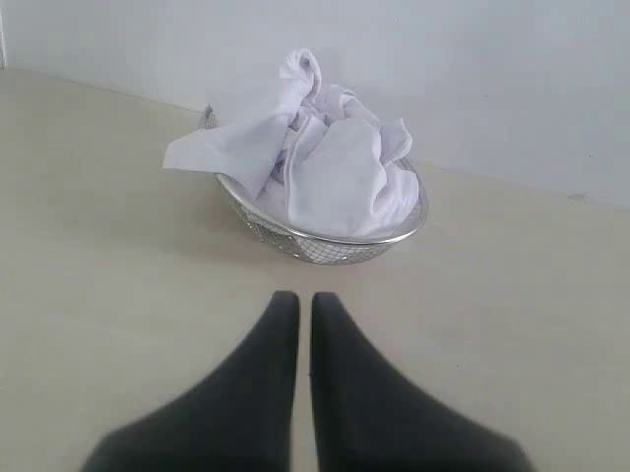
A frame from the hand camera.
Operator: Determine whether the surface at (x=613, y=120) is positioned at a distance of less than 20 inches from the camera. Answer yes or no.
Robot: no
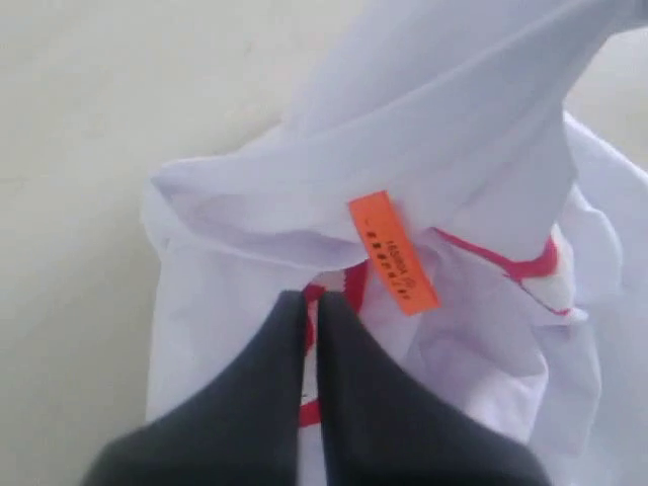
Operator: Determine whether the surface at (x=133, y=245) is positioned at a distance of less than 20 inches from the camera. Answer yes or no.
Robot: yes
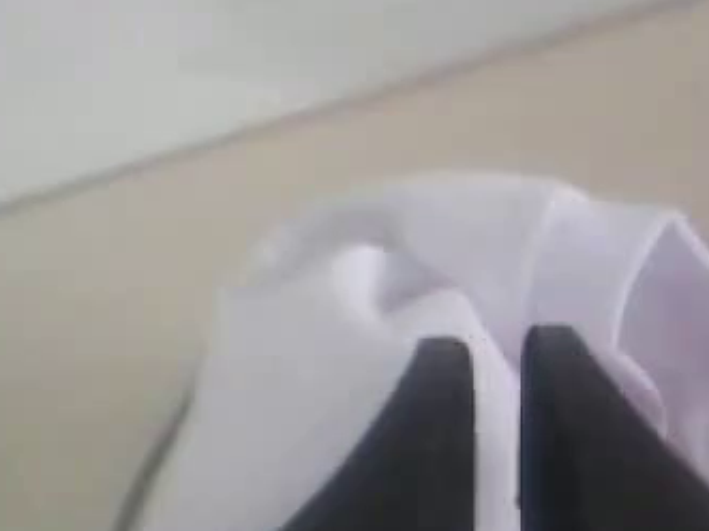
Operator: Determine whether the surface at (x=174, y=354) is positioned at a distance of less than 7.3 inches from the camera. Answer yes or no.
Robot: no
